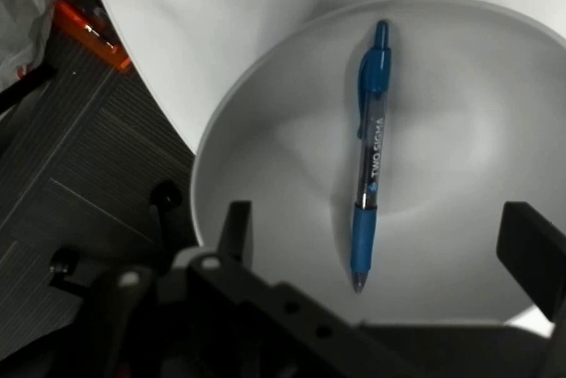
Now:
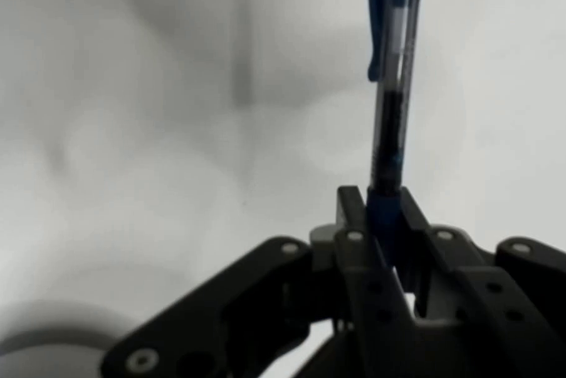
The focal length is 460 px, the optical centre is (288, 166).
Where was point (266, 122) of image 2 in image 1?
out of view
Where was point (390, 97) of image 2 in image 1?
moved
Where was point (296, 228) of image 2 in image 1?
out of view
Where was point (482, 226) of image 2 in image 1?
out of view
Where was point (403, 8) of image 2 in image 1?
moved
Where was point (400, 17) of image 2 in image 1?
moved
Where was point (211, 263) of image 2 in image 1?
out of view
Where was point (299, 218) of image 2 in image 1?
out of view
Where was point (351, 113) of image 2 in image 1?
out of view
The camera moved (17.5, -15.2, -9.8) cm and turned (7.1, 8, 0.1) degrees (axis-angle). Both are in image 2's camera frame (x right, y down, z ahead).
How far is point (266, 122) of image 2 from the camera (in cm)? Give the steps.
In image 1: out of view, so can't triangulate
Depth ≈ 28.2 cm
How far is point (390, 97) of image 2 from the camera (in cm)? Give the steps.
In image 1: it moved, so can't triangulate
Depth ≈ 14.4 cm
